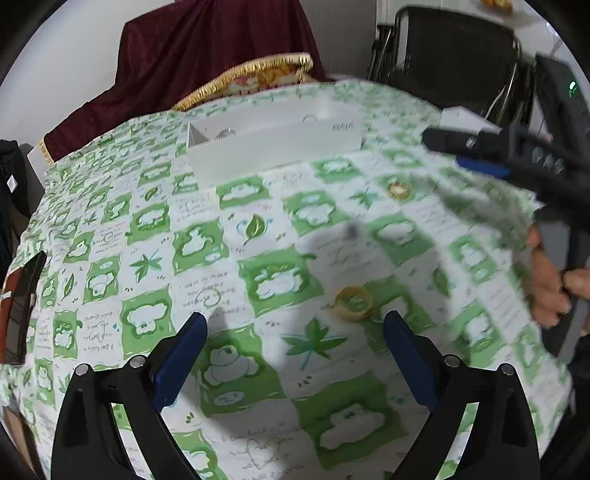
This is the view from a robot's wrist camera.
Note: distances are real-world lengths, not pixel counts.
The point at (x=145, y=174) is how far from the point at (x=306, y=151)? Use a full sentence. The estimated distance from the point at (x=145, y=174) to the point at (x=306, y=151) is 7.9 in.
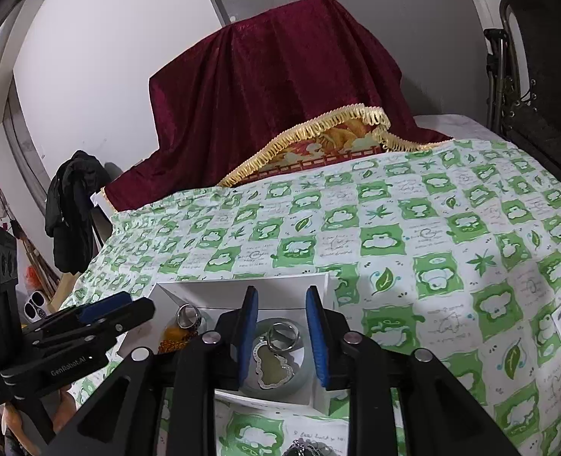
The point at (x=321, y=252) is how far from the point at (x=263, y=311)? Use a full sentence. The estimated distance from the point at (x=321, y=252) to the point at (x=263, y=311) is 3.3 in.
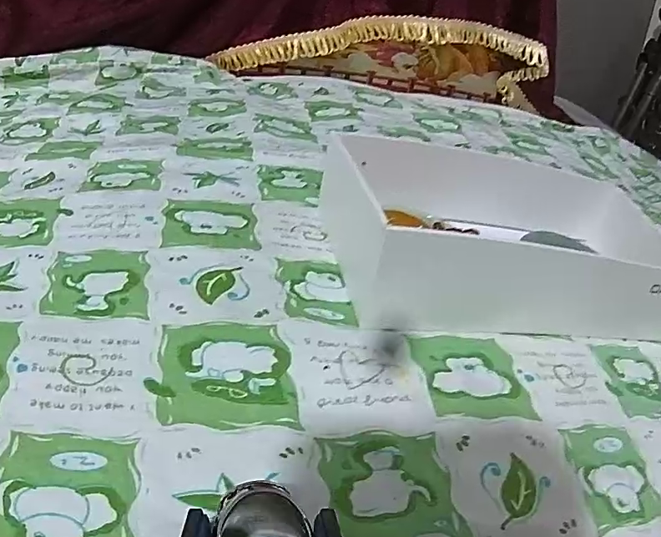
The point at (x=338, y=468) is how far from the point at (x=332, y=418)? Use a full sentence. The estimated distance from the point at (x=338, y=468) to the point at (x=332, y=418) is 0.7 in.
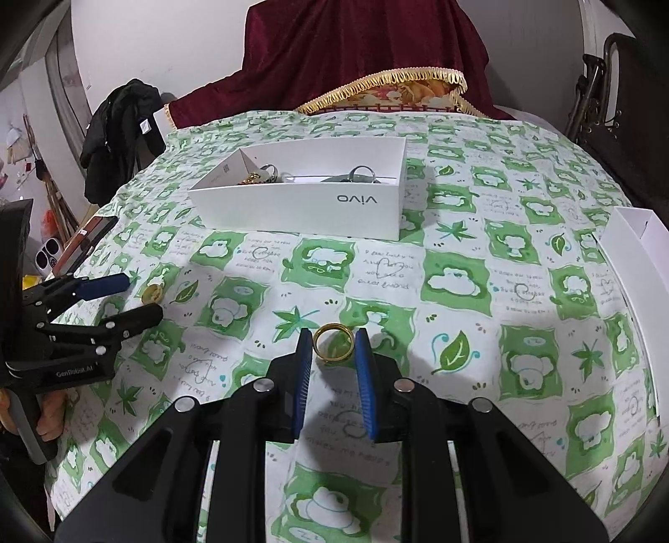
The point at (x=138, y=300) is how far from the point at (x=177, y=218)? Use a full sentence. The estimated distance from the point at (x=138, y=300) to the point at (x=177, y=218) is 4.6 in.
